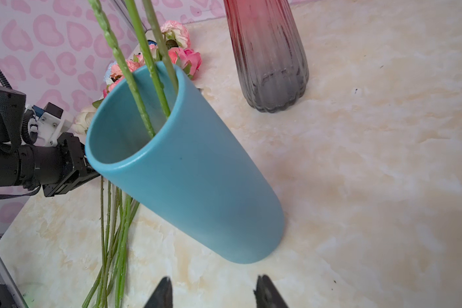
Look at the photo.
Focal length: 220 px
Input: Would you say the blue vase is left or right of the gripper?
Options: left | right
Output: left
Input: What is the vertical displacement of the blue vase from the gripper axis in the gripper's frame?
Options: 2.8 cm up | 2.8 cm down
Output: 2.8 cm up
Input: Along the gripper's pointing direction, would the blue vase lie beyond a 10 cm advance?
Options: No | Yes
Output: No
